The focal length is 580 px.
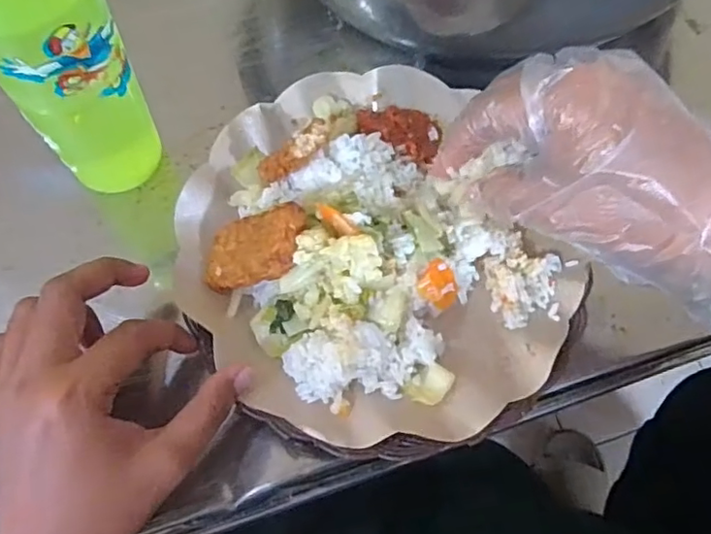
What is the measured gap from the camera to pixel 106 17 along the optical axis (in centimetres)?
25.8

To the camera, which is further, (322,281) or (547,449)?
(547,449)

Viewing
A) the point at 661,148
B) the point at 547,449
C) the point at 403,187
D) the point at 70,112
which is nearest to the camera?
the point at 661,148

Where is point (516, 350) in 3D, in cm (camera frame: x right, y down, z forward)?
(8.4, 4.4, 30.7)

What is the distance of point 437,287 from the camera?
29.8 centimetres

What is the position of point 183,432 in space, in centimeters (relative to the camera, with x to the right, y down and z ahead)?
(-7.8, 7.5, 25.7)

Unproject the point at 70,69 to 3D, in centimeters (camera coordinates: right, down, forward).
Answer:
(-12.7, -8.8, 25.1)

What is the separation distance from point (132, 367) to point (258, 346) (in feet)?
0.230

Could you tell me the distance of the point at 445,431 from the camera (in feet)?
0.926

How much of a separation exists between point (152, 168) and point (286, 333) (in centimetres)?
14.8

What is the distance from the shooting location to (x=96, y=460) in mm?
238

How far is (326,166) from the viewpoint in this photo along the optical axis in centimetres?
32.4

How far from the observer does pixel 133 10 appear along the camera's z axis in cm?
52.9

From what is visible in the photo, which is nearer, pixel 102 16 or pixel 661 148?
pixel 661 148

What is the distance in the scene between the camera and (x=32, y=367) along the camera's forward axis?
23.9cm

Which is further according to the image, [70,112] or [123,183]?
[123,183]

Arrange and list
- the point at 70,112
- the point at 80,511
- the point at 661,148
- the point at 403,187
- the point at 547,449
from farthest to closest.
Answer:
the point at 547,449
the point at 403,187
the point at 70,112
the point at 80,511
the point at 661,148

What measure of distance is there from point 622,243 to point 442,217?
0.119m

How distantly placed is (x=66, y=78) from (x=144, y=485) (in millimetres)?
185

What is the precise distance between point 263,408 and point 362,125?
177 millimetres

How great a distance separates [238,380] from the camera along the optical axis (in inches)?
11.08

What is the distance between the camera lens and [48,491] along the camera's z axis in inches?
9.28

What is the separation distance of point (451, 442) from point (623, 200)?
135 millimetres
